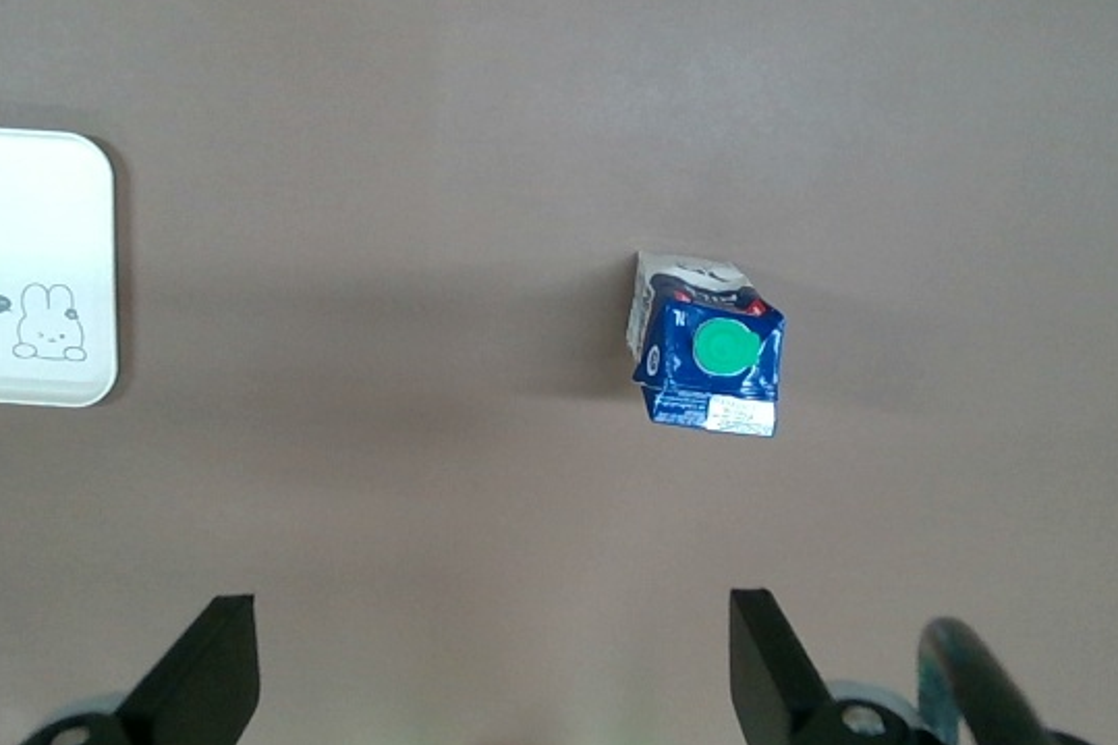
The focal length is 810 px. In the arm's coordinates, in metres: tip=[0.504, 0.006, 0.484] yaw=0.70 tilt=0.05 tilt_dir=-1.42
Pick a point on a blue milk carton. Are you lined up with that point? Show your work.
Blue milk carton: at (704, 335)
Spot straight below the gripper: (542, 291)
Gap right in the image ≈ 0.094 m
Gap up in the image ≈ 0.000 m
Image right, in the arm's axes = (cos(yaw), sin(yaw)) = (cos(0.70), sin(0.70)) = (0.765, 0.644)
Image up, in the arm's axes = (-sin(yaw), cos(yaw)) = (-0.644, 0.765)
Move = gap right · image right + gap up · image up = 0.094 · (0.765, 0.644) + 0.000 · (-0.644, 0.765) = (0.072, 0.061) m
Goal = tip + move = (0.504, 0.006) + (0.072, 0.061) = (0.576, 0.067) m
Length of the move = √(0.072² + 0.061²) = 0.094 m
Lined up (within 0.02 m)? 0.094 ≥ 0.02, so no
